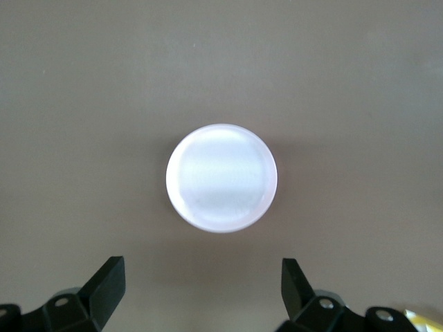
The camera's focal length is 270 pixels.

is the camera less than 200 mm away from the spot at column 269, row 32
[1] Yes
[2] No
[2]
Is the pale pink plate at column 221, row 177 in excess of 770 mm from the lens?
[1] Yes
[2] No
[2]
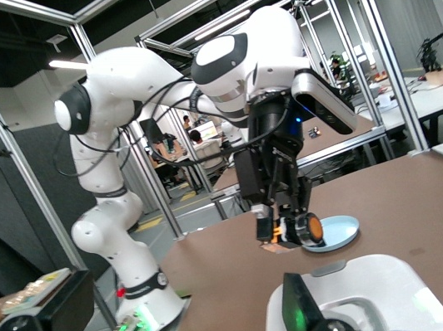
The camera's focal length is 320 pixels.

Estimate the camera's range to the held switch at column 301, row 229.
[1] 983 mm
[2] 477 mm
[2]
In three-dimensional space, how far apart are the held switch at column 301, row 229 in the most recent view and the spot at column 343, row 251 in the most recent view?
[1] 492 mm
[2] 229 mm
[1]
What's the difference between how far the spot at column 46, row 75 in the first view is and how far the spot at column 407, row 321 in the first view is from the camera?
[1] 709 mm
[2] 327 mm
[2]
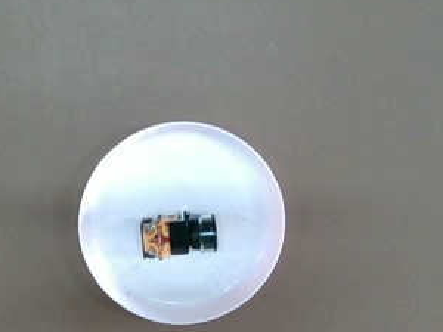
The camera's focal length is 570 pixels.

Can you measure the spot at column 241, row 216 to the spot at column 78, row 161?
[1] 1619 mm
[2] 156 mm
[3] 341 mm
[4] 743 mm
[2]
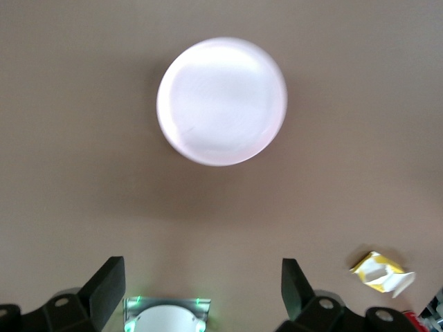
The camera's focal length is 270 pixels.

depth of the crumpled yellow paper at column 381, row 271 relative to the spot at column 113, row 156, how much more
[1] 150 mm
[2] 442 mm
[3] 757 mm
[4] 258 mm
[1]
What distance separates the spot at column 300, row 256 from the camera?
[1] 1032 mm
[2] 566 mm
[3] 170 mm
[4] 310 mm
[2]
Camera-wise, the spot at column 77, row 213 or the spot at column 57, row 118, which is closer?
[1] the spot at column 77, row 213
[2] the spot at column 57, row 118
[2]
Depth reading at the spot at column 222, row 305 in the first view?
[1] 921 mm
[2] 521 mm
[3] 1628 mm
[2]
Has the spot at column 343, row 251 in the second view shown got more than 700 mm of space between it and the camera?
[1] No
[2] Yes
[2]
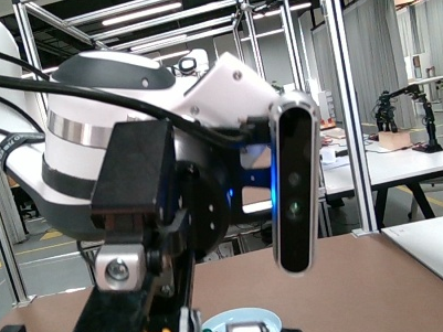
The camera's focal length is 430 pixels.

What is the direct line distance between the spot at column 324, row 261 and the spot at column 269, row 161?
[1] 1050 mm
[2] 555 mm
[1]
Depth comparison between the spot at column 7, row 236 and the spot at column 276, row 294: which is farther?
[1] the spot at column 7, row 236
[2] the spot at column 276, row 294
[1]
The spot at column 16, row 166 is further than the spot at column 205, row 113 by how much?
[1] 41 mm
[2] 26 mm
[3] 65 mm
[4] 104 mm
[4]
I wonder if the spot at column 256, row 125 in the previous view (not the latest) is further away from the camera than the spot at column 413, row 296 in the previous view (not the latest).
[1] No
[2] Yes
[1]
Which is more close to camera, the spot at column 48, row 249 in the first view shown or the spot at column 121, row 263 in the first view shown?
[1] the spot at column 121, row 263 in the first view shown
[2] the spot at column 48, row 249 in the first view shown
[1]
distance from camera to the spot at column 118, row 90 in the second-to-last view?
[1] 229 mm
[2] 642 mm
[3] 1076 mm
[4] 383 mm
[4]
